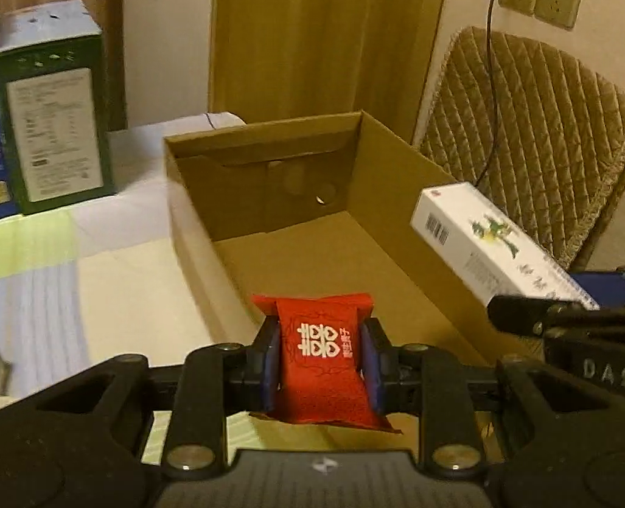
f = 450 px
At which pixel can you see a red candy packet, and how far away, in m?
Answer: <325, 364>, 0.136 m
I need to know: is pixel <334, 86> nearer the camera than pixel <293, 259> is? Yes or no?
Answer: no
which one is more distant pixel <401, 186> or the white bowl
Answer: white bowl not visible
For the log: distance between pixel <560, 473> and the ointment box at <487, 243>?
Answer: 0.186 m
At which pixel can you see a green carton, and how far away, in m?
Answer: <55, 109>, 0.406 m
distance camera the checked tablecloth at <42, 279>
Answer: 0.395 m
